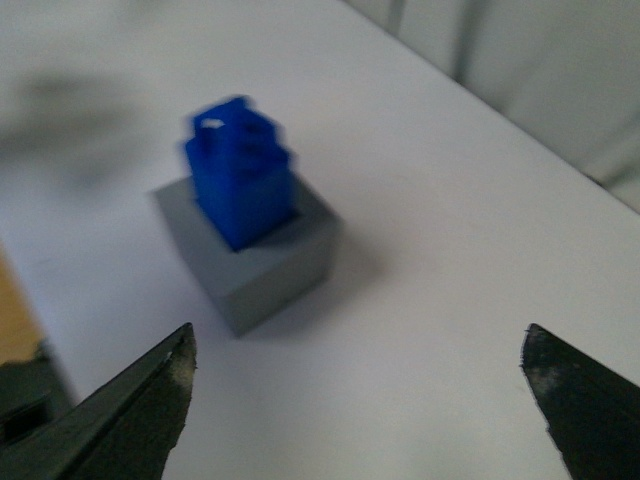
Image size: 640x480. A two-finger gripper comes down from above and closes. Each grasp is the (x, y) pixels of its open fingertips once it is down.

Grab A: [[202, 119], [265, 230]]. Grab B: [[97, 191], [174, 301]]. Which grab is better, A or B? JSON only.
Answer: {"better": "A", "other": "misses"}

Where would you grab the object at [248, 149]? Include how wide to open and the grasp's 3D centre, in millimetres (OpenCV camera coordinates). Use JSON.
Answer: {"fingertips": [[160, 160], [309, 156]], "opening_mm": 82, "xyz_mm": [-47, -48, 224]}

